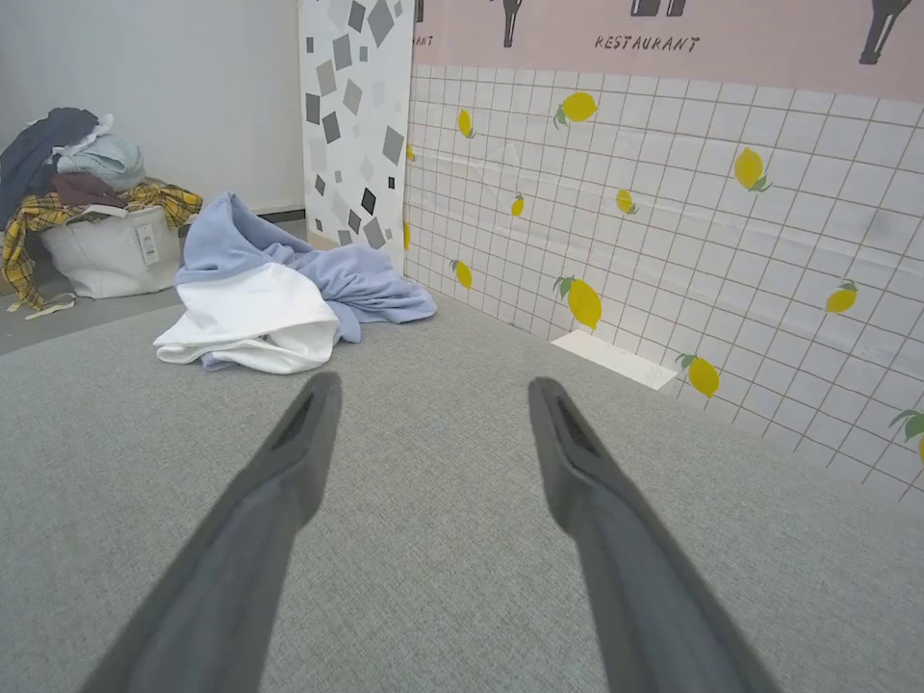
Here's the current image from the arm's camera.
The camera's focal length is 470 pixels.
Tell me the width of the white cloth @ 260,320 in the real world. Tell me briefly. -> Best guess: 82mm.
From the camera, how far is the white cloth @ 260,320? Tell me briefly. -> Somewhere near 380mm.
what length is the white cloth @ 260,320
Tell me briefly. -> My estimate is 127mm.
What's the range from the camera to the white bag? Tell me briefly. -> 1297mm.
